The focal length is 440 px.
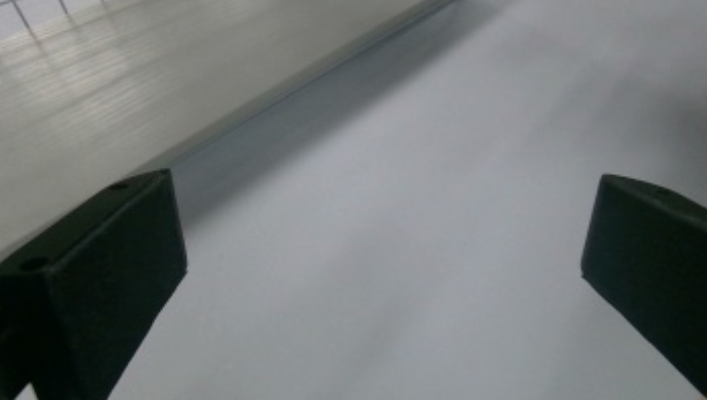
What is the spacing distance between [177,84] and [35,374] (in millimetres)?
226

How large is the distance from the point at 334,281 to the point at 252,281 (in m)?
0.038

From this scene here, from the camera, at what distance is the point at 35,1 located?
305mm

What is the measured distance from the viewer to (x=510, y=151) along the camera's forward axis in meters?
0.269

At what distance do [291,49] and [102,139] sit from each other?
126mm

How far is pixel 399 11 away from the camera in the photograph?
0.324 m

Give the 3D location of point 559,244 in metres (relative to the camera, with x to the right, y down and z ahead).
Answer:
(0.108, 0.023, 0.230)

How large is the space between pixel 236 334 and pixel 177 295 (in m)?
0.033

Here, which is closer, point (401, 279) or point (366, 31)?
point (401, 279)

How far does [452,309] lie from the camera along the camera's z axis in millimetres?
204

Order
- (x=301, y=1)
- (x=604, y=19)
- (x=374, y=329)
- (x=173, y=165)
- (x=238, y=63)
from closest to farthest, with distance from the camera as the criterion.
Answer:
(x=374, y=329) → (x=173, y=165) → (x=238, y=63) → (x=301, y=1) → (x=604, y=19)

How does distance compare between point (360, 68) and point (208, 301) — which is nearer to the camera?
point (208, 301)

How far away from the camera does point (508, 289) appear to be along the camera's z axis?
21.2 centimetres

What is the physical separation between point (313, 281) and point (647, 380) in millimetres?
153

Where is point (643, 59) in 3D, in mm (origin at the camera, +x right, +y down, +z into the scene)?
(224, -108, 339)

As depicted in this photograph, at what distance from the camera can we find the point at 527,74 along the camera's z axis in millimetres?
316

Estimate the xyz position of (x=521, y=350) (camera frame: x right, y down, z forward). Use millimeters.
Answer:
(74, 67, 195)

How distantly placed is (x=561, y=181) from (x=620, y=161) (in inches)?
1.89

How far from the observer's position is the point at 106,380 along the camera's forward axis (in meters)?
0.069

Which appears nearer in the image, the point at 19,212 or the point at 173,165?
the point at 19,212

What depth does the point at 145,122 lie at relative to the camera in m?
0.241

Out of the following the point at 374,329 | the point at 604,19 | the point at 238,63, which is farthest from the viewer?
the point at 604,19

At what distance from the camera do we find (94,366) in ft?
0.220
